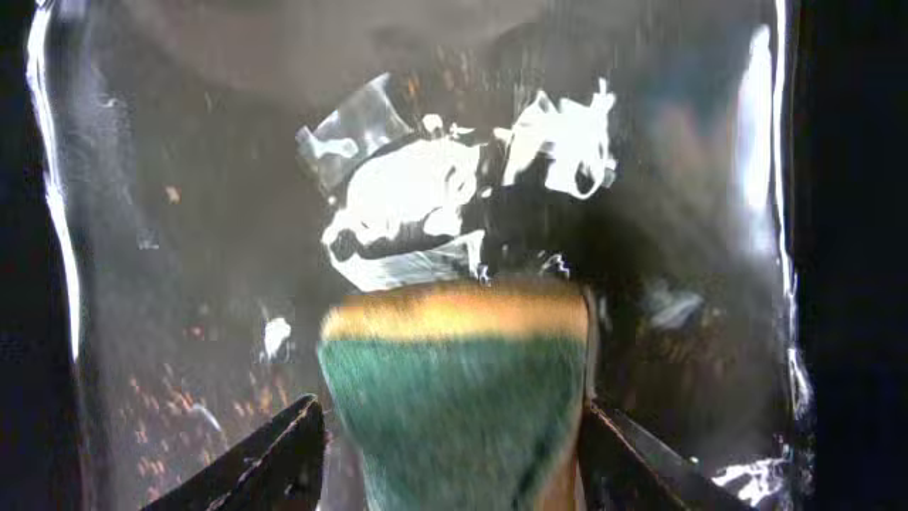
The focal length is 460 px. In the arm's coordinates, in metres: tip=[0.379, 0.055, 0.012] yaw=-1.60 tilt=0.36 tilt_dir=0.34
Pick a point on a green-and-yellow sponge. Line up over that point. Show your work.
Green-and-yellow sponge: at (454, 369)
Where the gripper would land: (449, 422)
Error right in the image ≈ 0.004 m
Error up in the image ≈ 0.016 m
Image right, in the arm's axes = (cos(yaw), sin(yaw)) = (cos(-1.60), sin(-1.60)) = (-0.029, -1.000)
Image up, in the arm's axes = (-sin(yaw), cos(yaw)) = (1.000, -0.029)
Move = error right * image right + error up * image up = 0.004 * (-0.029, -1.000) + 0.016 * (1.000, -0.029) = (0.016, -0.004) m
Target = tip + move = (0.379, 0.055) + (0.016, -0.004) = (0.395, 0.051) m
Distance to move = sqrt(0.016^2 + (-0.004)^2) = 0.016 m
Already lined up (within 0.02 m)? 0.016 < 0.02, so yes
